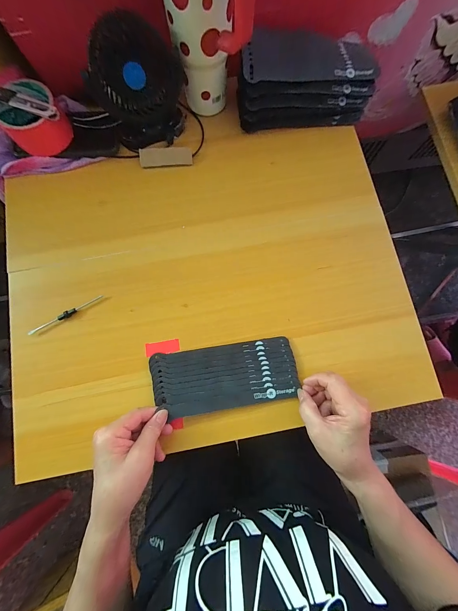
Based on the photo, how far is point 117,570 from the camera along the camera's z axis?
0.857 feet

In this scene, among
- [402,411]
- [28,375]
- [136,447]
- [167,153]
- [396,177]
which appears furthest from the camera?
[396,177]

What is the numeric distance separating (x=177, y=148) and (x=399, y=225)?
3.442 ft

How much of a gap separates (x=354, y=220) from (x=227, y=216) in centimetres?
20.3

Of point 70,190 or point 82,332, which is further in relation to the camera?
point 70,190

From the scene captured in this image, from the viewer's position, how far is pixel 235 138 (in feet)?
1.326

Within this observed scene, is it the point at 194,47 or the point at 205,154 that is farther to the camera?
the point at 205,154

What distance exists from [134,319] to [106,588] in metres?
0.293

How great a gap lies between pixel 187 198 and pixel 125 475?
38.5cm

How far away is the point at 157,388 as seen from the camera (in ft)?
1.085

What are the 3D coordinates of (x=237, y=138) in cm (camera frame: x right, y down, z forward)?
(1.5, -28.3, 40.5)

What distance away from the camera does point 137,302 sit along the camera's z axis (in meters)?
0.367

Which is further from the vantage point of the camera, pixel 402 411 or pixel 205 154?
pixel 402 411

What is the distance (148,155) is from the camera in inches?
15.52

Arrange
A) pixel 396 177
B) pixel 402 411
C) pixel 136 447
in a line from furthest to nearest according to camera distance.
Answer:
pixel 396 177 > pixel 402 411 > pixel 136 447

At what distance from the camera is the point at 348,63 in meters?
0.352

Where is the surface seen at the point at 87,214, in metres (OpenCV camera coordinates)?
(-0.233, -0.149, 0.393)

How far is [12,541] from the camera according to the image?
58.8cm

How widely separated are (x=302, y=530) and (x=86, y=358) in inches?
13.71

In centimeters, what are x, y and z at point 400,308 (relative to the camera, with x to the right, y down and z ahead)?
(25.5, 0.5, 35.5)

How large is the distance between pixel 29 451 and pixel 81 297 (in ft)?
0.730

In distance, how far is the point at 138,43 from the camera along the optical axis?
318 mm

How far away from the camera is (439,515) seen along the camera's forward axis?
64.8cm
